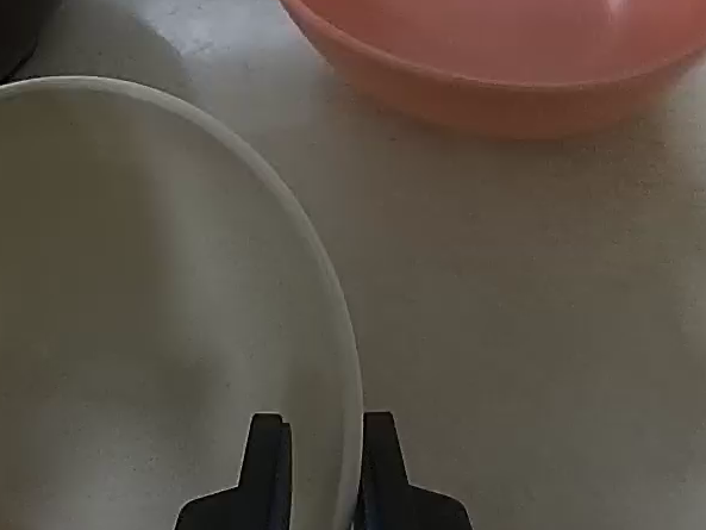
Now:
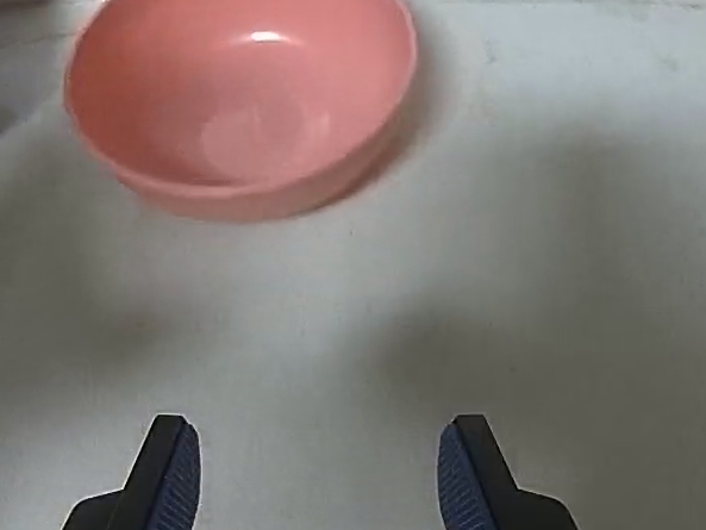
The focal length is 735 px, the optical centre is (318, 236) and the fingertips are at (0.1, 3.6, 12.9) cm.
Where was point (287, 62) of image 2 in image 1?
out of view
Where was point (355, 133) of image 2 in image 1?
[673, 16]
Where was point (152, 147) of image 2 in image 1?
[382, 28]
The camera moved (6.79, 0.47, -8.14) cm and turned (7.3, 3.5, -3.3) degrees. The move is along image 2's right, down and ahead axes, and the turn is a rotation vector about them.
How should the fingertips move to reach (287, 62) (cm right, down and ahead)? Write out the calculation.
In image 1: out of view, so can't triangulate
Estimated depth: about 28.5 cm
Right of the camera: about -1.2 cm
Down from the camera: about -6.9 cm
Offset = (right, down, depth) - fingertips = (-1.2, -6.9, 28.5) - (0.1, 3.6, 12.9) = (-1.3, -10.5, 15.6) cm
If I closed now, would that point be between the fingertips? no
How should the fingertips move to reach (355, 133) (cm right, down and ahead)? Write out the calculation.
In image 1: (673, 16)
Lens distortion: too large to triangulate
Estimated depth: about 26.3 cm
Right of the camera = (x - centre x) * depth / focal length = (355 - 318) * 26.3 / 735 = 1.3 cm
Down from the camera = (y - centre y) * depth / focal length = (133 - 236) * 26.3 / 735 = -3.7 cm
Offset = (right, down, depth) - fingertips = (1.3, -3.7, 26.3) - (0.1, 3.6, 12.9) = (1.2, -7.3, 13.4) cm
If I closed now, would that point be between the fingertips? no
